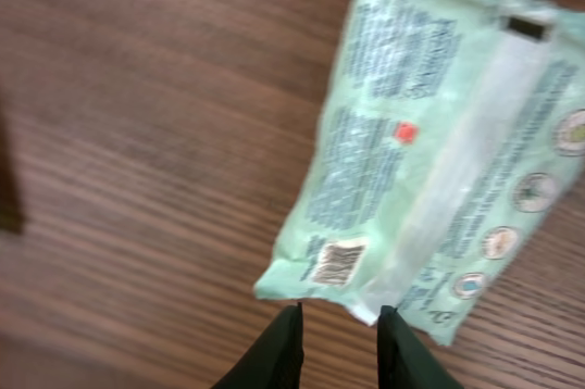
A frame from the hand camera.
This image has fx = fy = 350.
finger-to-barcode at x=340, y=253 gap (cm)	4
